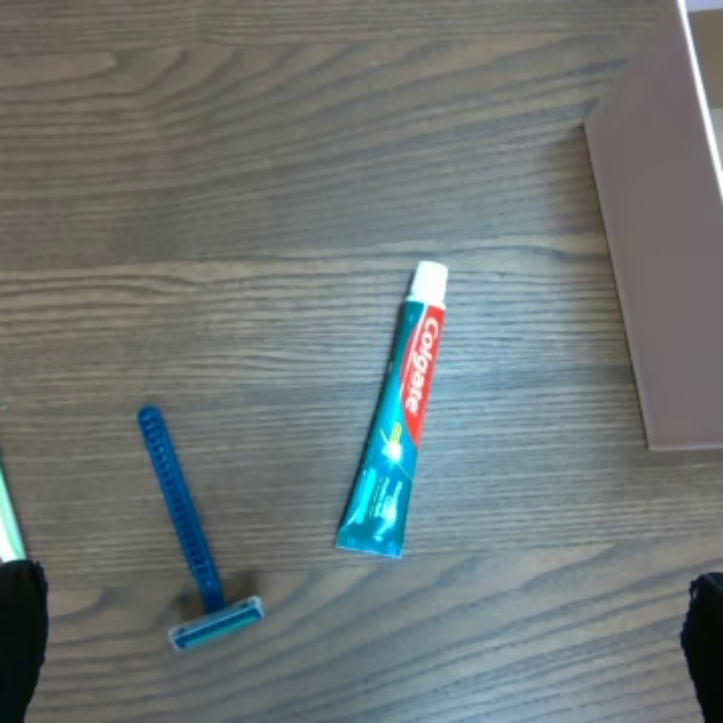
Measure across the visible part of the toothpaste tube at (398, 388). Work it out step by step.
Real size ~ 14.5 cm
Endpoints: (368, 551), (422, 261)
Size in pixels = sqrt((422 - 368)**2 + (551 - 261)**2) = 295 px
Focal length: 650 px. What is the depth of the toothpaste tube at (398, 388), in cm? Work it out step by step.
Depth = focal length * real size / size in pixels = 650 * 14.5 / 295 = 31.9 cm
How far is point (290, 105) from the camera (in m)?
0.357
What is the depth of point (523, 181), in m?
0.357
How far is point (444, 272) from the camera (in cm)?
32.9
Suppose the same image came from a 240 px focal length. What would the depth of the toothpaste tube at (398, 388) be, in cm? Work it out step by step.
Depth = focal length * real size / size in pixels = 240 * 14.5 / 295 = 11.8 cm
